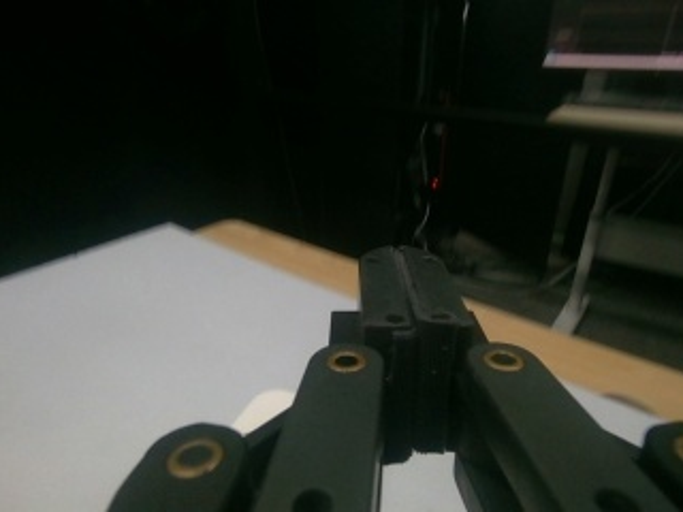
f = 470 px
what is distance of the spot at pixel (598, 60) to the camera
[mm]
1398 millimetres
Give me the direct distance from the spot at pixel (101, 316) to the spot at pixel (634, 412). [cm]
44.4 centimetres
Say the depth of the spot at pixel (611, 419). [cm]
31.9 centimetres
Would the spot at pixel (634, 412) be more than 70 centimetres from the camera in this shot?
no
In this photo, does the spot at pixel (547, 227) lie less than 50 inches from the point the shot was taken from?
no
